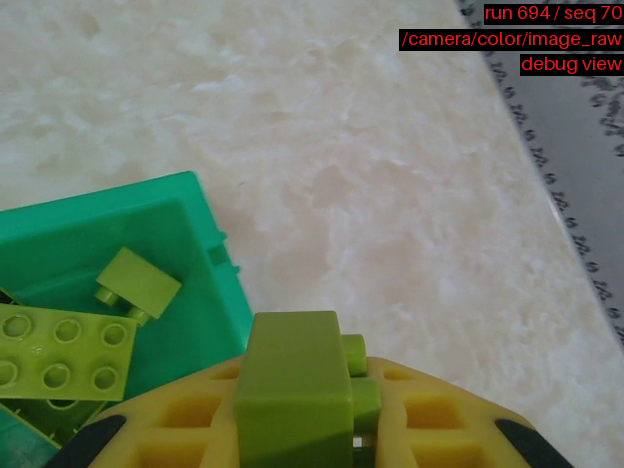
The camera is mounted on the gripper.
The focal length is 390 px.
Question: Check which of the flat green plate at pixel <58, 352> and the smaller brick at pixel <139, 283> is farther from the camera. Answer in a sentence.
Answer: As for the flat green plate at pixel <58, 352> and the smaller brick at pixel <139, 283>, the farther away is the smaller brick.

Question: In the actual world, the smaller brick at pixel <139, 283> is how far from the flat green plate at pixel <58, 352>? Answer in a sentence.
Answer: The vector from the smaller brick at pixel <139, 283> to the flat green plate at pixel <58, 352> has a length of 1.6 inches.

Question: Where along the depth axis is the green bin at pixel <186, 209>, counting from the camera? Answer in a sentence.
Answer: The depth of the green bin at pixel <186, 209> is 5.7 inches.

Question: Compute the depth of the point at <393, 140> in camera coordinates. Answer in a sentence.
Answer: The point at <393, 140> lies at roughly 12.4 inches from the camera.

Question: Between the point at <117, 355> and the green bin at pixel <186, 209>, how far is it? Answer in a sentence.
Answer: The vector from the green bin at pixel <186, 209> to the point at <117, 355> has a length of 2.5 inches.

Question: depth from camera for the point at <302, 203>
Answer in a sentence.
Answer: The camera's distance to the point at <302, 203> comes out to 10.3 inches.

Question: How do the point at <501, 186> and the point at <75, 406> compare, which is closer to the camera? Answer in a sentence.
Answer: Comparing how far the point at <501, 186> and the point at <75, 406> are from the camera, the nearer is the point at <75, 406>.

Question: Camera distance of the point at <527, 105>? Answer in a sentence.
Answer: In this image, the depth of the point at <527, 105> is roughly 18.2 inches.

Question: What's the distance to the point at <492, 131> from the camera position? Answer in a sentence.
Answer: Looking through the camera, the point at <492, 131> is about 15.0 inches away.

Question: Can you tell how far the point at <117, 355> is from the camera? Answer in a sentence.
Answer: The distance between the lens and the point at <117, 355> is 5.9 inches.

